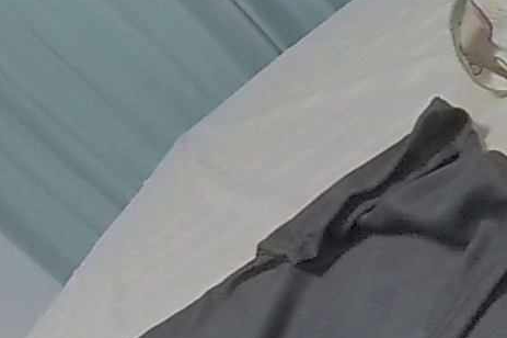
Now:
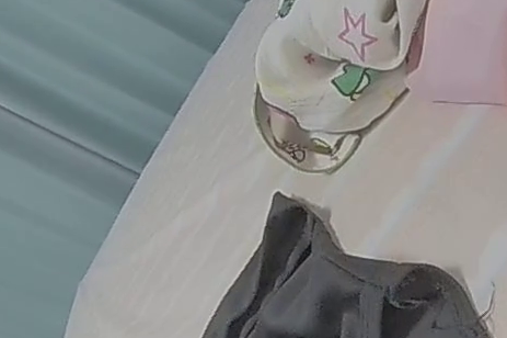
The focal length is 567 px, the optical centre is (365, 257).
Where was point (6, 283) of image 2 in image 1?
[116, 109]
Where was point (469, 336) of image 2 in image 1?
out of view
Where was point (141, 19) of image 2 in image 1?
out of view
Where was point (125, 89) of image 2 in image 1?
out of view
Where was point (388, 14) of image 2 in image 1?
out of view
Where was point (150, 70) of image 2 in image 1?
out of view
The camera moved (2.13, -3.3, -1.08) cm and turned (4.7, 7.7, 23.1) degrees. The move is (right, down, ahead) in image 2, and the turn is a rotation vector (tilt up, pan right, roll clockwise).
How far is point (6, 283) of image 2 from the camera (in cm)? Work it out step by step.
Same point in image 1: (116, 109)
Lens distortion: too large to triangulate
Estimated depth ≈ 179.4 cm
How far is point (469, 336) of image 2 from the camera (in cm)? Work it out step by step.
Same point in image 1: out of view, so can't triangulate
Estimated depth ≈ 20.1 cm
